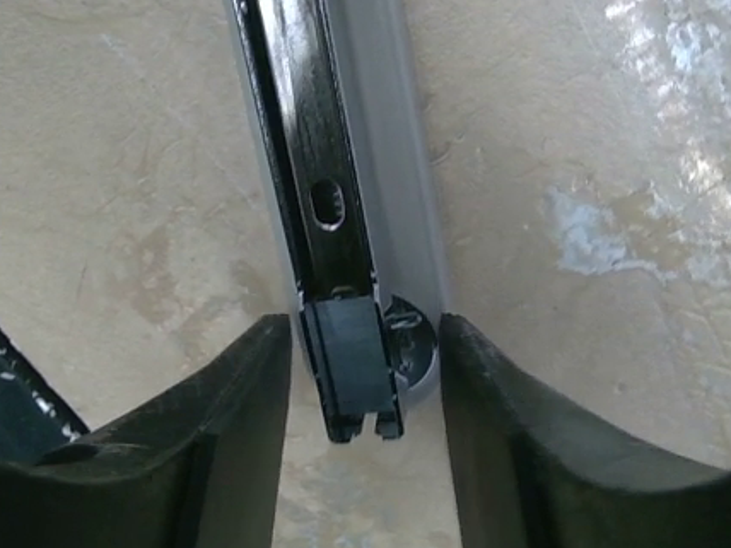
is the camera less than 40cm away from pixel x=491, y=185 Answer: yes
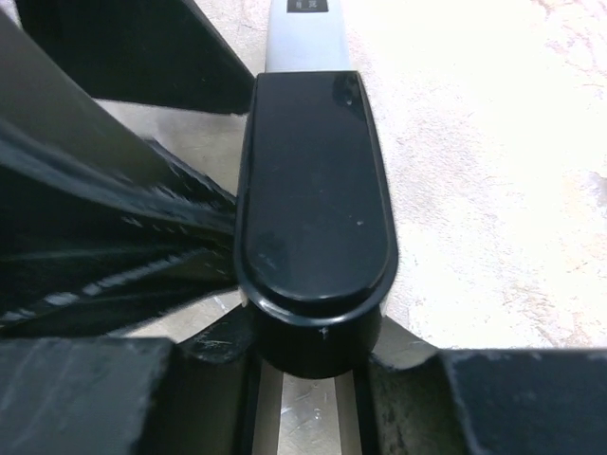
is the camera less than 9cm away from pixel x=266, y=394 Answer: yes
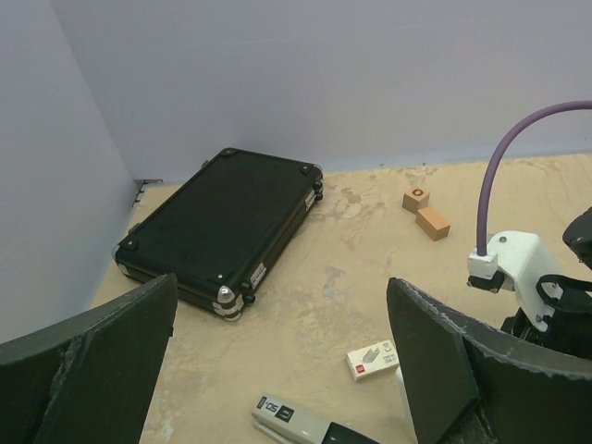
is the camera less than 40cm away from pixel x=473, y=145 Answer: no
